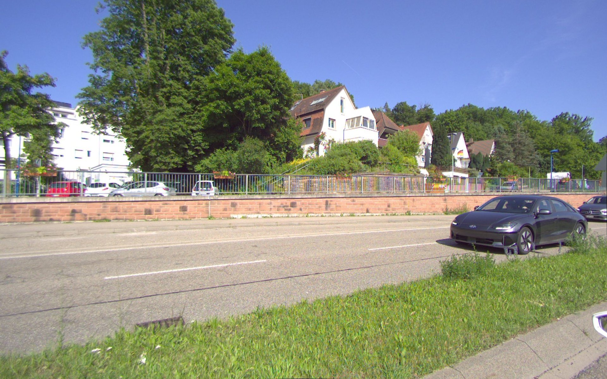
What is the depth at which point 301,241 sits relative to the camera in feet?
29.3

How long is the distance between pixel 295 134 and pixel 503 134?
62335 mm

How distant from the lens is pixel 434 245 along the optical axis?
8621 mm

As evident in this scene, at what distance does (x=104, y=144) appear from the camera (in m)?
48.9

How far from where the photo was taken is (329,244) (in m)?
8.57

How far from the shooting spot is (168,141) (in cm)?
2629

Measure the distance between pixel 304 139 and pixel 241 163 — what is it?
12306 mm

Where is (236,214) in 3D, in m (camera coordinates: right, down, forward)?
(-3.44, 1.09, 15.44)

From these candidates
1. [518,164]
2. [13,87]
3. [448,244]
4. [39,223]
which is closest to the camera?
[448,244]

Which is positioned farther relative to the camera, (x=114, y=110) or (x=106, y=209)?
(x=114, y=110)

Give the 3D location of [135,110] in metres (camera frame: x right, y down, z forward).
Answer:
(-15.78, -7.21, 28.79)

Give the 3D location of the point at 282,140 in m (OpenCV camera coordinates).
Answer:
(-2.31, -4.90, 30.63)

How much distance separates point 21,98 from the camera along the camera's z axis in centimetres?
1273

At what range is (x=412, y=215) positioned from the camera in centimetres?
1671

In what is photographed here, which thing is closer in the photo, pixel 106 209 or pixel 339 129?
pixel 106 209

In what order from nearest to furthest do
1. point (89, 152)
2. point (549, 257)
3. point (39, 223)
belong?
point (549, 257) → point (39, 223) → point (89, 152)

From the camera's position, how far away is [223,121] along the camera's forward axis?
2715 cm

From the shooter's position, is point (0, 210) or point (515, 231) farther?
point (0, 210)

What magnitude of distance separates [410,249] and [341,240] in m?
2.03

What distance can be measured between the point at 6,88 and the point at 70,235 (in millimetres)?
8227

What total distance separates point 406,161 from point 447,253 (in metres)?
25.2

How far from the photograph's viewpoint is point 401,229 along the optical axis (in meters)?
12.2

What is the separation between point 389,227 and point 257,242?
6.23 m
